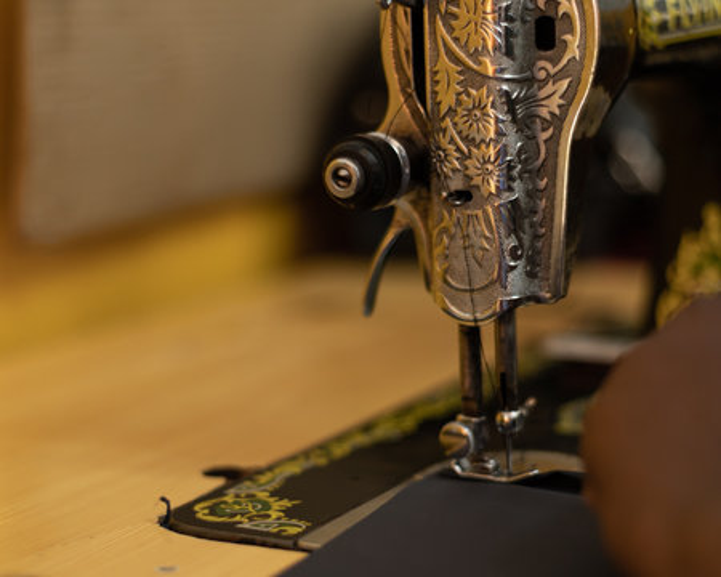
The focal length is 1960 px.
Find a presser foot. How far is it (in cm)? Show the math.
Location: (518, 465)
Edge pixels: (451, 468), (582, 462)
Size in pixels = sqrt((582 - 451)^2 + (468 - 462)^2) = 131 px
Actual size: about 4.1 cm
Distance = focal length * actual size / size in pixels = 1960 * 4.1 / 131 = 61.3 cm
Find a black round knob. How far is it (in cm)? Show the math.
Location: (366, 172)
Edge pixels: (324, 181), (407, 161)
Size in pixels = sqrt((407 - 324)^2 + (181 - 161)^2) = 85 px
Actual size: about 2.5 cm
Distance = focal length * actual size / size in pixels = 1960 * 2.5 / 85 = 57.6 cm
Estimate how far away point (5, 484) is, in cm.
63.6
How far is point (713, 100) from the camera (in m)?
0.724
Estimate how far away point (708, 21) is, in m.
0.652
